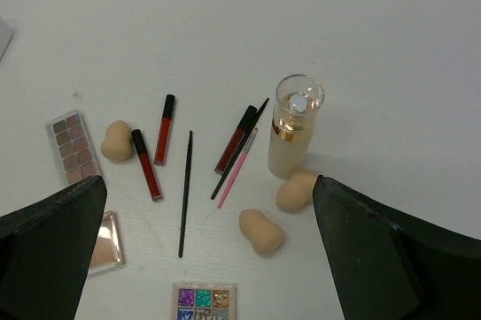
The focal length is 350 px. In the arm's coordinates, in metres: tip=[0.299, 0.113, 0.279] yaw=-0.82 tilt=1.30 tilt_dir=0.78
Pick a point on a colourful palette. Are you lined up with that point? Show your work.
Colourful palette: pixel (203, 315)
Going straight down, the gripper lands at: (236, 256)
Error right in the image ~ -0.038 m
Error up in the image ~ -0.060 m
Image right, in the arm's axes = (cos(yaw), sin(yaw)) = (cos(-0.82), sin(-0.82)) = (0.682, -0.731)
Image up, in the arm's axes = (-sin(yaw), cos(yaw)) = (0.731, 0.682)
Move = error right * image right + error up * image up = -0.038 * (0.682, -0.731) + (-0.060) * (0.731, 0.682) = (-0.070, -0.013) m
Target = tip + move = (0.299, 0.113) + (-0.070, -0.013) = (0.229, 0.100) m
Length of the move = sqrt((-0.070)**2 + (-0.013)**2) = 0.071 m
Lined up (within 0.02 m)? 0.071 >= 0.02, so no
